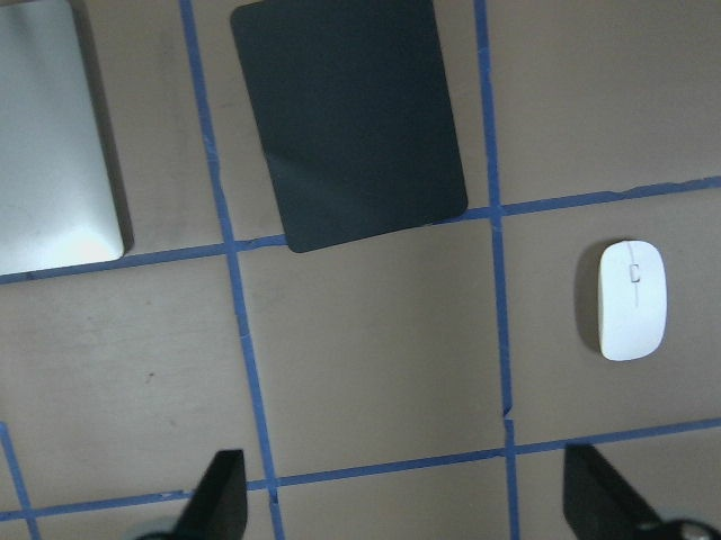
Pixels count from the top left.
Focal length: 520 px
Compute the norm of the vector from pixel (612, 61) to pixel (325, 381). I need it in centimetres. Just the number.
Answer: 38.2
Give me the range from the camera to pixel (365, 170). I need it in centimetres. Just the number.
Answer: 45.6
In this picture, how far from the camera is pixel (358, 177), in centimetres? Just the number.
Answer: 45.7
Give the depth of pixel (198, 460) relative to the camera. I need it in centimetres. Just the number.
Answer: 51.4
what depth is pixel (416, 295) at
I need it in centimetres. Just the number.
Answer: 48.4
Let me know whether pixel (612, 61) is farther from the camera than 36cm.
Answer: yes
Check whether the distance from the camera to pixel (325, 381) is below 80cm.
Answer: yes
